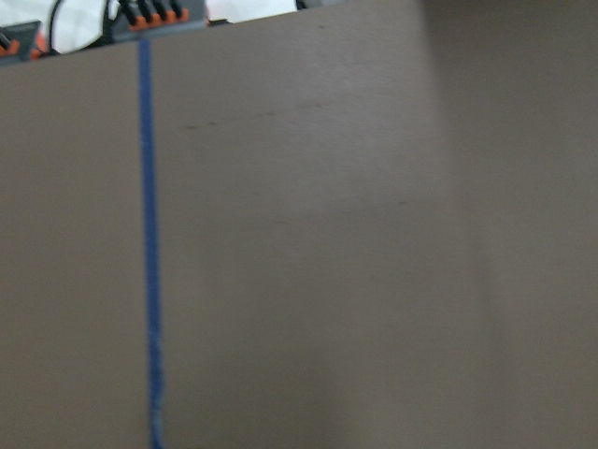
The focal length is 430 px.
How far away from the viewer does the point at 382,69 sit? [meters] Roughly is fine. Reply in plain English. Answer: The camera sees the point at 382,69 at a depth of 0.33 m.
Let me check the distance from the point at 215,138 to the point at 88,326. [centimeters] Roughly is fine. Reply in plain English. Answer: In the real scene, the point at 215,138 and the point at 88,326 are separated by 16 cm, point to point.
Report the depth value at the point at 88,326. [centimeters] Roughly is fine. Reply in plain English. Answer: Along the camera's viewing axis, the point at 88,326 is 30 cm out.
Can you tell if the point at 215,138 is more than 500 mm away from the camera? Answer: no
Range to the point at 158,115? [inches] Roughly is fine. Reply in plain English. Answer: Measured from the camera, the point at 158,115 is 13 in away.
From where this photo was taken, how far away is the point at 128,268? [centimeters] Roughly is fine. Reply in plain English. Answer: From the viewpoint of this photo, the point at 128,268 is 30 cm away.
